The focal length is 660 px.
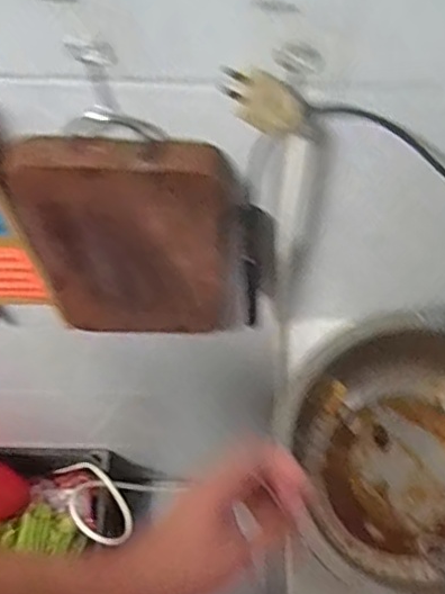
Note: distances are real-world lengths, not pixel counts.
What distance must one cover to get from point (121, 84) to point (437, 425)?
49.0 centimetres

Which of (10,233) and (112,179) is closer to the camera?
(112,179)

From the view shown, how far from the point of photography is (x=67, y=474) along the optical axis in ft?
4.309

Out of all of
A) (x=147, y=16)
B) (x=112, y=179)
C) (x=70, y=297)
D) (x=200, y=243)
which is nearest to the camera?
(x=147, y=16)

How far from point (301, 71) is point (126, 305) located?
0.307 m

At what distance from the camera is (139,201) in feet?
1.807

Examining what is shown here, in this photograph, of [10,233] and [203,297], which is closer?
[10,233]

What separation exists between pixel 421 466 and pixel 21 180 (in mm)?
488

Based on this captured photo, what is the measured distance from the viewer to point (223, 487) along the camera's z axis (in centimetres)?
41.4

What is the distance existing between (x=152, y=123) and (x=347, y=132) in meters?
0.142

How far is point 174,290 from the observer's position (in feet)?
2.149

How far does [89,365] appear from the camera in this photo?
118.2 centimetres

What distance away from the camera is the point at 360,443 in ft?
2.309

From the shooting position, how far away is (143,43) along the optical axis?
18.27 inches

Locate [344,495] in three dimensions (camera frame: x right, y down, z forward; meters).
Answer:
(0.130, 0.212, 0.677)

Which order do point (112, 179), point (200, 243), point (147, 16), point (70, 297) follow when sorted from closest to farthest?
point (147, 16) → point (112, 179) → point (200, 243) → point (70, 297)

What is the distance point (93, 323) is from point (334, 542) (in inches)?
13.67

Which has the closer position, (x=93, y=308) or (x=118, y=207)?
(x=118, y=207)

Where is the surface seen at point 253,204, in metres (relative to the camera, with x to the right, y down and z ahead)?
(0.025, -0.071, 0.547)

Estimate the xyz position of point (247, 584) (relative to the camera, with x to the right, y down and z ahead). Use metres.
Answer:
(0.055, 0.640, 1.386)

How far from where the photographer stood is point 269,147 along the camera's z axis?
0.497 m

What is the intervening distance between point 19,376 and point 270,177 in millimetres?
765

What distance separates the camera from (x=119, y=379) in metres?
1.232
